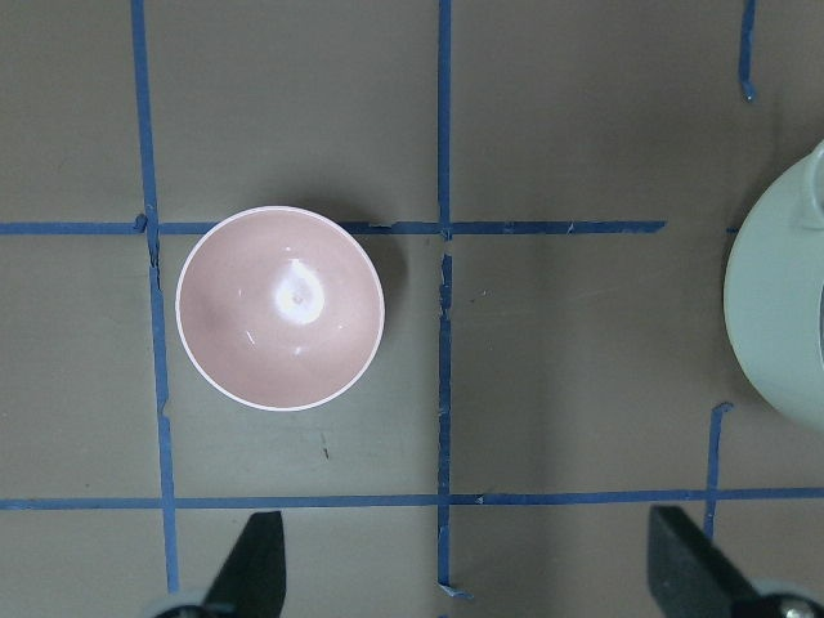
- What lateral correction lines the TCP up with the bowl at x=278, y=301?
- left: 0.125 m
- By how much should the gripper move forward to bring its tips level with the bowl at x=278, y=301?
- about 0.335 m
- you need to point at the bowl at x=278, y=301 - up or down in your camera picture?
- up
